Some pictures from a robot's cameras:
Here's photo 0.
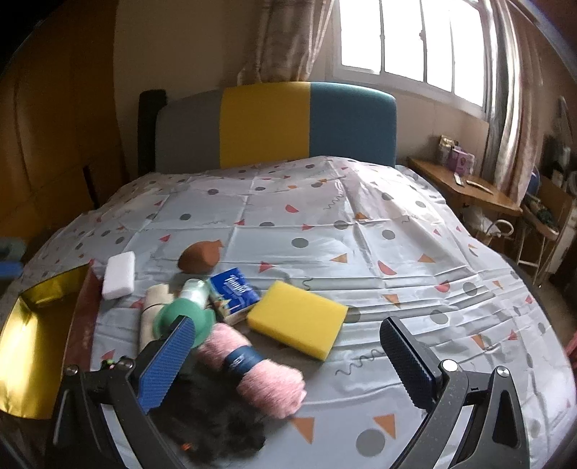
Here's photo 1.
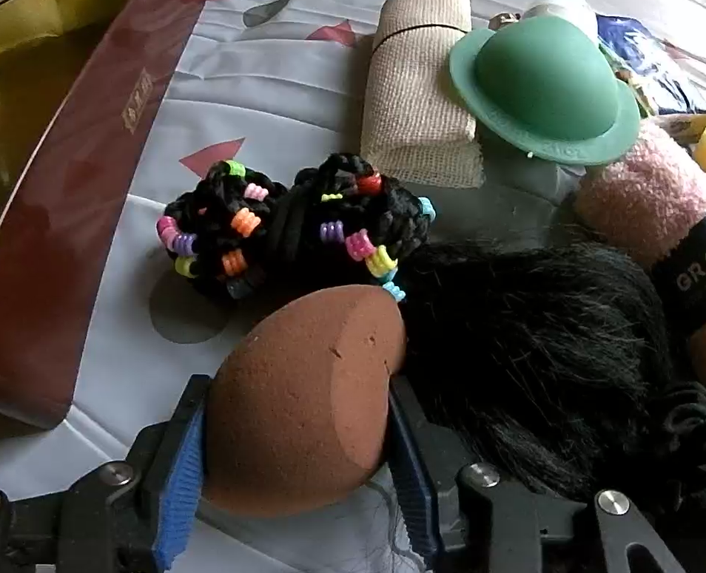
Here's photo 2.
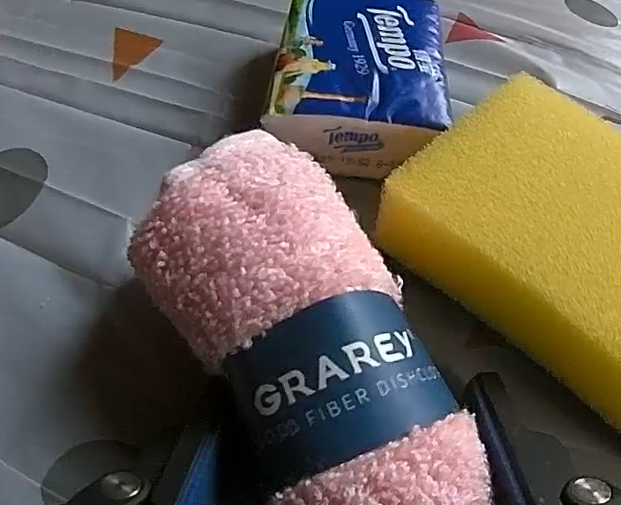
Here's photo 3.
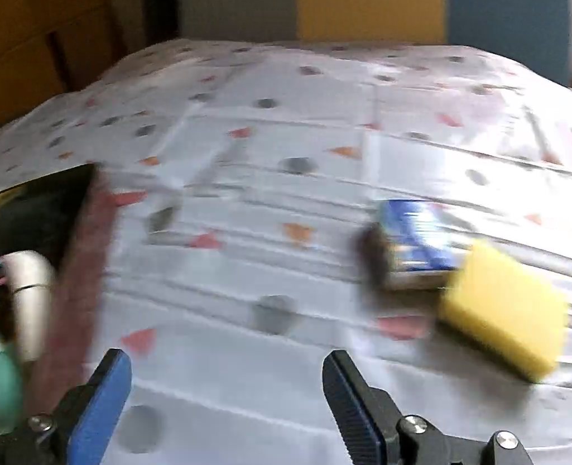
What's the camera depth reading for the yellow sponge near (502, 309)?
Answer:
~7.7 inches
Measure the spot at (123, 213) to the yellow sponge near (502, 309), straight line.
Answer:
~13.0 inches
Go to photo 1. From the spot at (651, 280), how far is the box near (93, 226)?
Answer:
~7.6 inches
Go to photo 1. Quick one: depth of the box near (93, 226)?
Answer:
~5.6 inches
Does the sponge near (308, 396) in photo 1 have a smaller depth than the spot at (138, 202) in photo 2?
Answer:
yes
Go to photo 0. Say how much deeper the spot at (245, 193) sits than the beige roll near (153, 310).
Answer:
~14.1 inches
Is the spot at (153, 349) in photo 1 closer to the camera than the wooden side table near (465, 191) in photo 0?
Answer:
yes
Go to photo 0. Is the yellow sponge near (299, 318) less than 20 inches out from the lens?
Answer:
yes
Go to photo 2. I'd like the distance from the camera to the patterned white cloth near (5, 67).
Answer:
~7.3 inches
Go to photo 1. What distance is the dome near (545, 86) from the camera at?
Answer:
~5.1 inches
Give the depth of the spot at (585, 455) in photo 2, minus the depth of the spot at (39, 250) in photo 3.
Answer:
-4.4 inches
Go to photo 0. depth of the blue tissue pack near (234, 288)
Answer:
~11.0 inches
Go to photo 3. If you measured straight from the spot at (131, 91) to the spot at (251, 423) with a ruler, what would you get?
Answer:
~22.3 inches
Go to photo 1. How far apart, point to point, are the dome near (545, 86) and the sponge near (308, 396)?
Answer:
~4.7 inches
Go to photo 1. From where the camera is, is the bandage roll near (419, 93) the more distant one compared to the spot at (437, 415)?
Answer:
yes
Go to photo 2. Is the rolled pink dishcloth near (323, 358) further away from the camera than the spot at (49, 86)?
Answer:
no
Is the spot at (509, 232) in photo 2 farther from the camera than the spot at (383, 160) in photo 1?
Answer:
no
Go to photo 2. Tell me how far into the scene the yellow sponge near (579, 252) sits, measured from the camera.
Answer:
~4.4 inches
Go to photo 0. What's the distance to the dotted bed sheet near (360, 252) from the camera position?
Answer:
~14.8 inches
